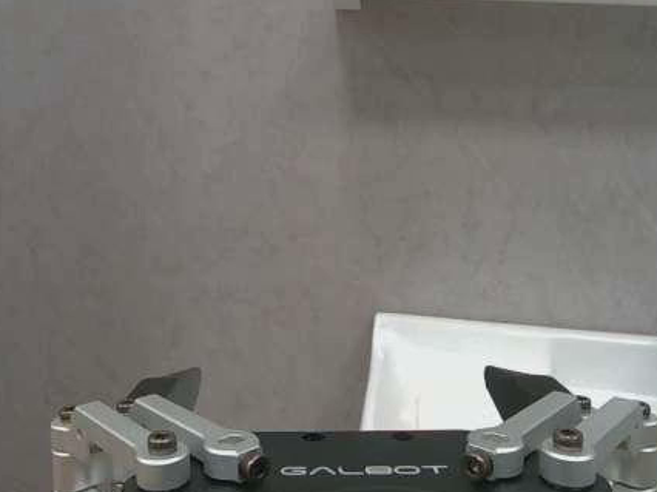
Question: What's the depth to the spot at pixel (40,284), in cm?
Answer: roughly 81.6 centimeters

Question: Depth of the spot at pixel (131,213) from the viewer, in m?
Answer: roughly 0.779 meters

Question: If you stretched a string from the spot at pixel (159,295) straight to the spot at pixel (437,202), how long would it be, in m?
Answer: roughly 0.379 meters

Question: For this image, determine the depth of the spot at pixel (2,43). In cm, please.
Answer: roughly 74.6 centimeters

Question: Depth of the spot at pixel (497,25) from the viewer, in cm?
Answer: roughly 68.3 centimeters

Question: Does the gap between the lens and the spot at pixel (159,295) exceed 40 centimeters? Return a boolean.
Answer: true

